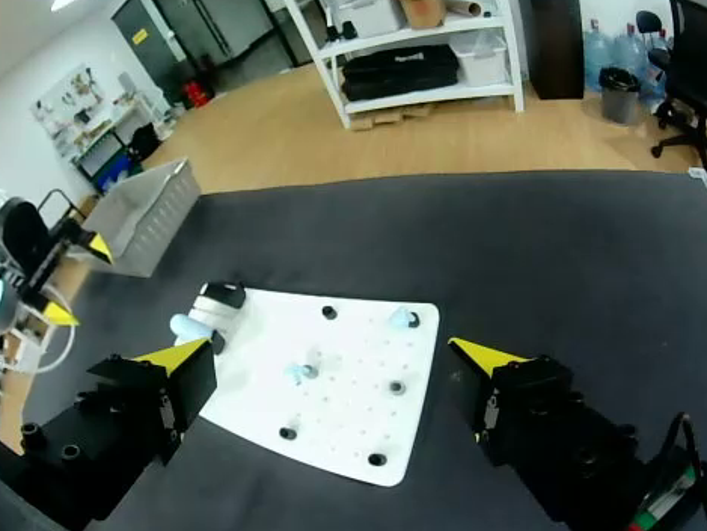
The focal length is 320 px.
The point at x=214, y=136 and the point at x=296, y=418: distance? Use centimeters. Answer: 320.7
distance from camera to the point at x=296, y=418? Use centimeters. Answer: 25.6
At what distance from the camera does the point at x=345, y=430 appear? Use centimeters. Answer: 23.8
What distance separates the point at x=418, y=279 from the camera? Use centimeters. Answer: 30.4
